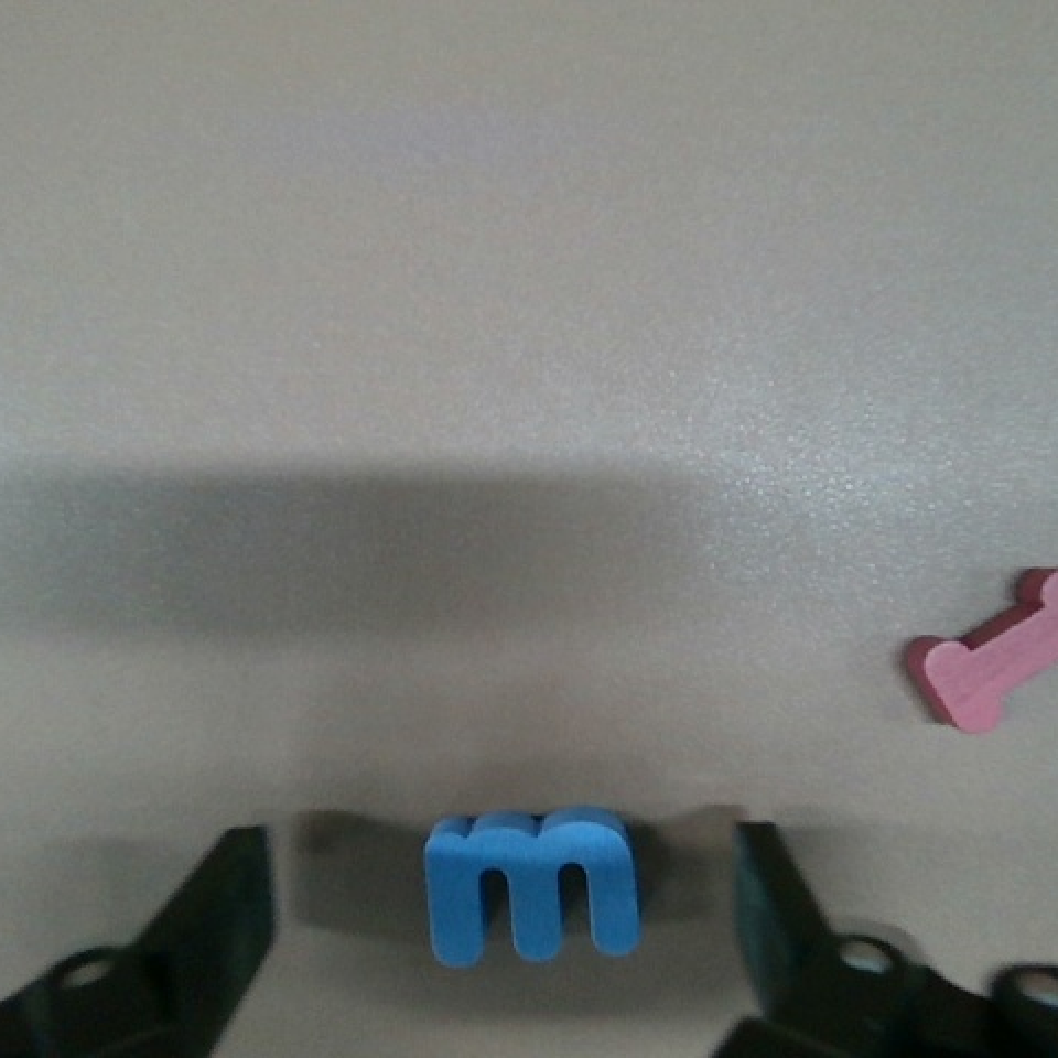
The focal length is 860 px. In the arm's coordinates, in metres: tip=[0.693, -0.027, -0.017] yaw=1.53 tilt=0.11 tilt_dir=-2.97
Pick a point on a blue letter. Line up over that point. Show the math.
Blue letter: at (534, 880)
Spot straight below the gripper: (504, 843)
Error right in the picture ~ 0.007 m
Error up in the picture ~ 0.000 m
Picture right, in the arm's axes = (cos(yaw), sin(yaw)) = (cos(1.53), sin(1.53)) = (0.041, 0.999)
Picture up, in the arm's axes = (-sin(yaw), cos(yaw)) = (-0.999, 0.041)
Move = error right * picture right + error up * picture up = 0.007 * (0.041, 0.999) + 0.000 * (-0.999, 0.041) = (0.000, 0.007) m
Target = tip + move = (0.693, -0.027) + (0.000, 0.007) = (0.693, -0.020) m
Length of the move = sqrt(0.000**2 + 0.007**2) = 0.007 m
Lined up before the move (within 0.02 m)? 0.007 < 0.02, so yes
